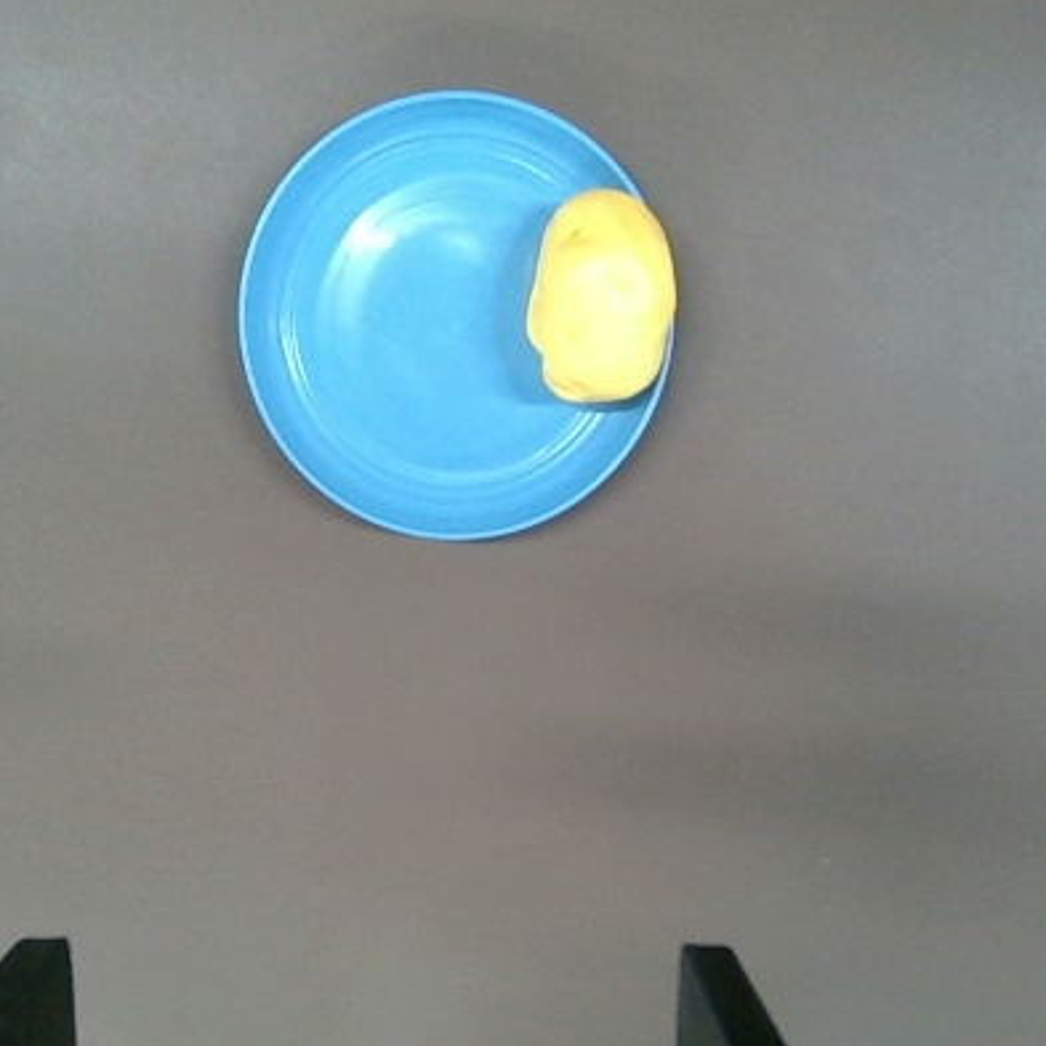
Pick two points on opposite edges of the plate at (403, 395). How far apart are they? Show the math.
Physical span ≈ 20.1 cm
Edges: (400, 98), (497, 535)
Span in the image = sqrt((497 - 400)^2 + (535 - 98)^2) = 448 px
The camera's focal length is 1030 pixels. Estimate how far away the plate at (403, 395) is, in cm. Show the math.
Distance from the camera = focal length * physical span / span in the image = 1030 * 20.1 / 448 = 46.2 cm
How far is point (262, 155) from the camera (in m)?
0.478
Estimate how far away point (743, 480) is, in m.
0.510
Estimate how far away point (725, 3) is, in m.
0.458
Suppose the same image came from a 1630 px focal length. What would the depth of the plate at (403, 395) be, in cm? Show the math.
Distance from the camera = focal length * physical span / span in the image = 1630 * 20.1 / 448 = 73.1 cm
